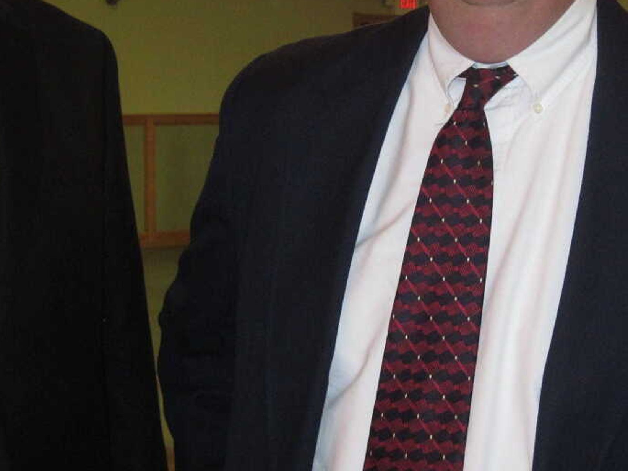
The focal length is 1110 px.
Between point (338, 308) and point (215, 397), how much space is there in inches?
15.6

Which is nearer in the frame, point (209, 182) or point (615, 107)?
point (615, 107)

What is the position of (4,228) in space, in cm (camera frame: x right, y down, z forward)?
(-45, -1, 171)

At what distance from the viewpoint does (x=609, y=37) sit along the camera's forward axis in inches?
63.1

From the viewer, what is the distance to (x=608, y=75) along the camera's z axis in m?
1.55

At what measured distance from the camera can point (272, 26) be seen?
1419 centimetres

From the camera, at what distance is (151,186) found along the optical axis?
33.9 ft

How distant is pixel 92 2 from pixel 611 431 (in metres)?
12.3

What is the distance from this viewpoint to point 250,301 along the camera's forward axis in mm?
1690

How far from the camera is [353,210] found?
5.33ft

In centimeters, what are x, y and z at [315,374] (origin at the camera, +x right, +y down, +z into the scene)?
(0, 19, 156)

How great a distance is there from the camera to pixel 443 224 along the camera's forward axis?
1534mm

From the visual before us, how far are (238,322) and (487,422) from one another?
44 centimetres

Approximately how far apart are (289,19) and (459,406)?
1323 cm

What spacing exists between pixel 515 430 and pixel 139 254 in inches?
32.5

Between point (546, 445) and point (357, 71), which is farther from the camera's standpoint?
point (357, 71)

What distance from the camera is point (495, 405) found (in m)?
1.46

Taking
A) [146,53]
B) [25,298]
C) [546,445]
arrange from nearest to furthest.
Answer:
[546,445]
[25,298]
[146,53]

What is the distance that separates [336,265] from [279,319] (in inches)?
4.6

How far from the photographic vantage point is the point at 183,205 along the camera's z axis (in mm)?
10517

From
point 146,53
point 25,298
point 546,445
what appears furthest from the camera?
point 146,53

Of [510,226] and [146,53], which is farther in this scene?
[146,53]

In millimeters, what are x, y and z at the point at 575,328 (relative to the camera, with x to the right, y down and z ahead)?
(336, 121, 1410)
